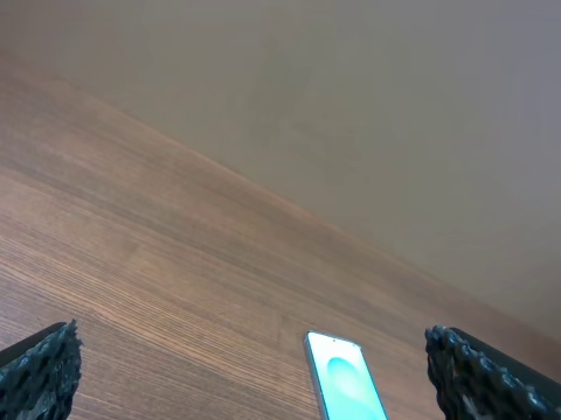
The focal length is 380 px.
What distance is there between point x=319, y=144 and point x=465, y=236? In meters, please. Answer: 0.306 m
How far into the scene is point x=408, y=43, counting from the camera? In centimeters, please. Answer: 53.3 cm
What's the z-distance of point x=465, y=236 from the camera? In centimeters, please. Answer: 66.9 cm
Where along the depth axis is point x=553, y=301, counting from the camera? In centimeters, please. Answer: 72.6 cm
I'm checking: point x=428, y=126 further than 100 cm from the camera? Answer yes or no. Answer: no
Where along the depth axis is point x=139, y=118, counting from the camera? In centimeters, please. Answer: 58.9 cm
